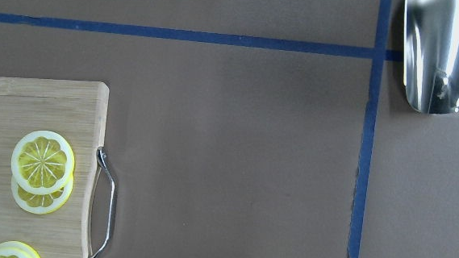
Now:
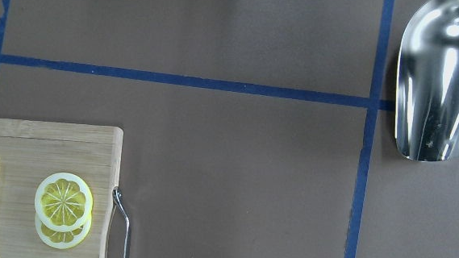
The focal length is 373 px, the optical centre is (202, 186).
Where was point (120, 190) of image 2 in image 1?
[105, 151]
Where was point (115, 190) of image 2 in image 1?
[100, 150]
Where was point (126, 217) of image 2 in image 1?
[111, 179]
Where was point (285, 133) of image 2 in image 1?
[285, 87]
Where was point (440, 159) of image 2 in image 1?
[454, 111]
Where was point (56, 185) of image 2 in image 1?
[34, 143]
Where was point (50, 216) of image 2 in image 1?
[27, 178]
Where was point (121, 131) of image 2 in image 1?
[107, 87]
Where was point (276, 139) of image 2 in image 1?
[274, 93]
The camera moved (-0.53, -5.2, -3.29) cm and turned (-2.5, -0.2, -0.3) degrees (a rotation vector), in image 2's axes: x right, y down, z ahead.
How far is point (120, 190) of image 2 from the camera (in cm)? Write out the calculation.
Match in image 1: (105, 151)
Lens distortion: small
With the camera's turn undone = (105, 151) rotated by (2.5, 0.2, 0.3) degrees = (106, 134)
Disparity in y = 134 - 190 = -56 px
Pixels from centre = 134 - 186 = -52 px
Depth = (focal length × move down - pixels from centre × move ahead) / disparity = (373 × (-5.2) - (-52) × (-3.29)) / (-56) = (-1939.6 - 171.08) / (-56) = -2110.68 / (-56) = 37.7 cm
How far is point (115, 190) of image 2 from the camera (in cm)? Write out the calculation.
Match in image 1: (100, 150)
Lens distortion: small
With the camera's turn undone = (100, 150) rotated by (2.5, 0.2, 0.3) degrees = (101, 133)
Disparity in y = 133 - 190 = -57 px
Pixels from centre = 133 - 186 = -53 px
Depth = (focal length × move down - pixels from centre × move ahead) / disparity = (373 × (-5.2) - (-53) × (-3.29)) / (-57) = (-1939.6 - 174.37) / (-57) = -2113.97 / (-57) = 37.1 cm
